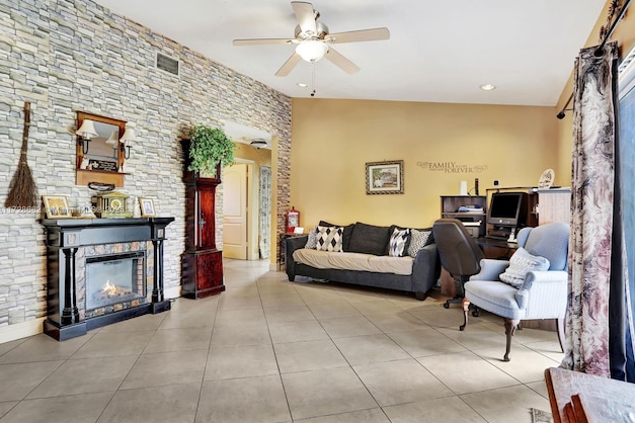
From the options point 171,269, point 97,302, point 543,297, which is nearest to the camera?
point 543,297

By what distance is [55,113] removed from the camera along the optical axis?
3248mm

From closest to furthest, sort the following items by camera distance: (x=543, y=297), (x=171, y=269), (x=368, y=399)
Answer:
(x=368, y=399) → (x=543, y=297) → (x=171, y=269)

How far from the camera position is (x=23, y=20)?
3.02 m

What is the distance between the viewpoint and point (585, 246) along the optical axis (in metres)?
2.12

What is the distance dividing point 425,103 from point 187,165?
3.78m

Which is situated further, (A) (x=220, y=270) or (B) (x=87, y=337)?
(A) (x=220, y=270)

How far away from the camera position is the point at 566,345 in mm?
2240

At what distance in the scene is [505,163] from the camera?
517 centimetres

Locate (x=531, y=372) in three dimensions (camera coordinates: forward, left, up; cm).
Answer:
(246, -154, -116)

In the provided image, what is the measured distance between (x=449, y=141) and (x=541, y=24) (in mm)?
2453

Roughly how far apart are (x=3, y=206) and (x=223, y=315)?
2.18m

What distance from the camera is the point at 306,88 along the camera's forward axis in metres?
5.63

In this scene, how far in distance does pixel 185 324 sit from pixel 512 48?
14.2ft

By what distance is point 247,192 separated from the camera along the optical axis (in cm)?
757

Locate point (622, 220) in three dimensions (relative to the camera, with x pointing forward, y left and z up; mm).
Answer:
(2041, -1823, -51)

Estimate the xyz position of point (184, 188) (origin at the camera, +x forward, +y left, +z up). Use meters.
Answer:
(4.55, 1.76, 0.30)

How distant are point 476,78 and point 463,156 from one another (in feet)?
4.45

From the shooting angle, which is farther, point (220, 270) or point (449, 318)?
point (220, 270)

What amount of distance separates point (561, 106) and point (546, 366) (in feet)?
12.1

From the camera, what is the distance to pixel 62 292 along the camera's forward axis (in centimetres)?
307

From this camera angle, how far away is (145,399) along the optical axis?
2.10 meters

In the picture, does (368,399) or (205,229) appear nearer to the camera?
(368,399)
